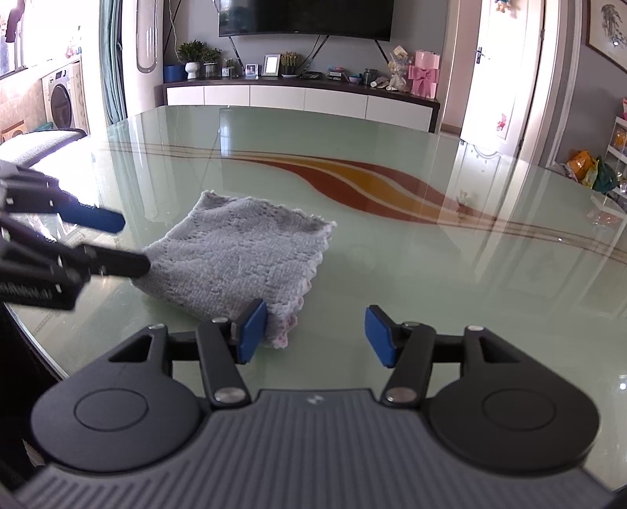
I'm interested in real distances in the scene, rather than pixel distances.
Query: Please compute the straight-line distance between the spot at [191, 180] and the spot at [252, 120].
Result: about 28.3 centimeters
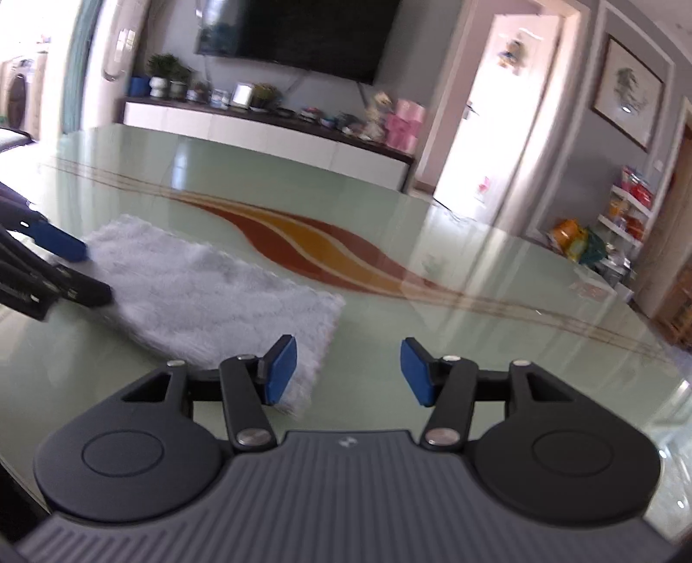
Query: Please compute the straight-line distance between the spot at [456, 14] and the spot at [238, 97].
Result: about 147.5 centimeters
